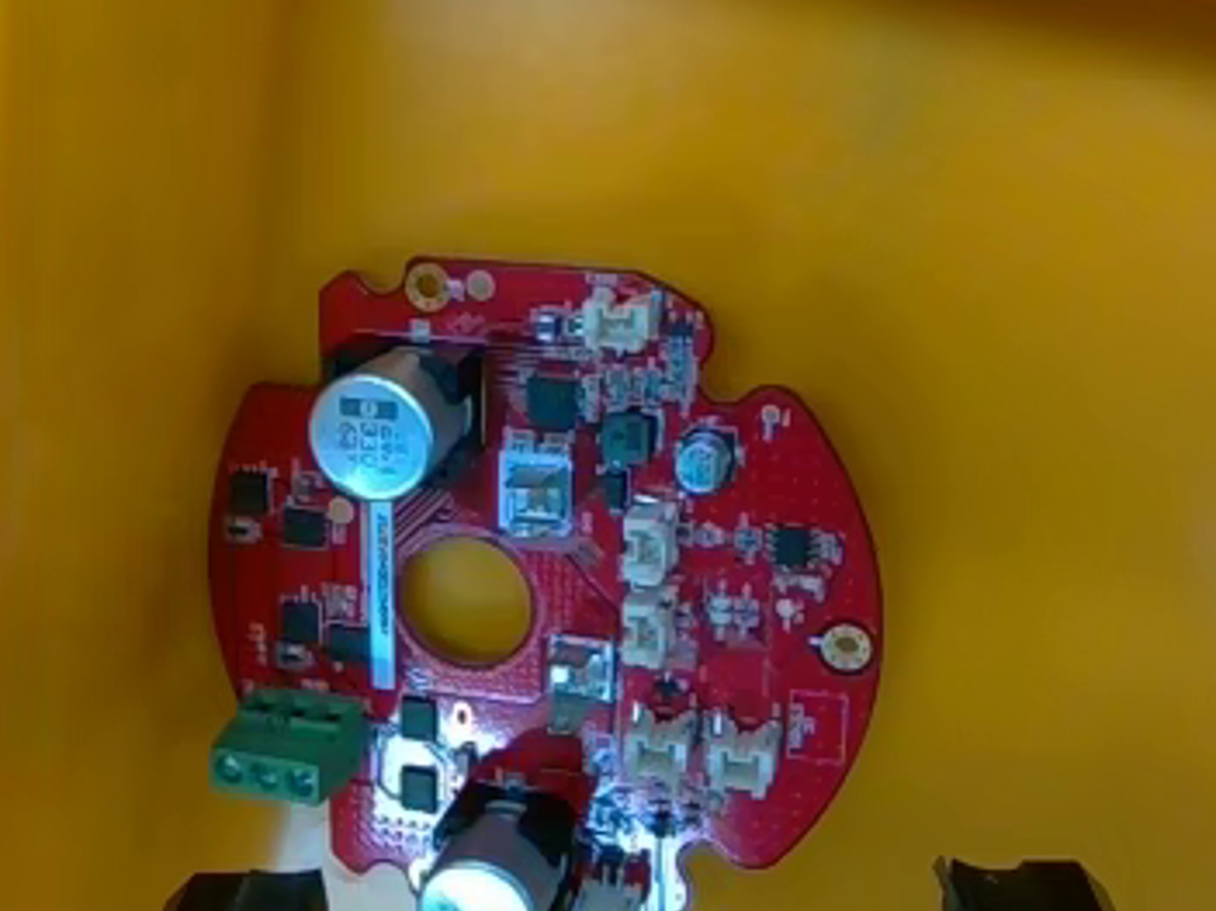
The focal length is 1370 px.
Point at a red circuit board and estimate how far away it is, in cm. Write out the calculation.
Pixel: (763, 621)
Opposite edges: (213, 524), (879, 638)
Apparent size = sqrt((879 - 213)**2 + (638 - 524)**2) = 676 px
Physical size ~ 9.0 cm
Depth = focal length * physical size / apparent size = 1370 * 9.0 / 676 = 18.2 cm
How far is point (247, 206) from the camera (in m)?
0.17
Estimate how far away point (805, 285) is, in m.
0.18
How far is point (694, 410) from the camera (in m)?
0.17
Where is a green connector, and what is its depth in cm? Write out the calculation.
Pixel: (278, 743)
Opposite edges: (222, 734), (362, 757)
Apparent size = sqrt((362 - 222)**2 + (757 - 734)**2) = 142 px
Physical size ~ 1.9 cm
Depth = focal length * physical size / apparent size = 1370 * 1.9 / 142 = 18.3 cm
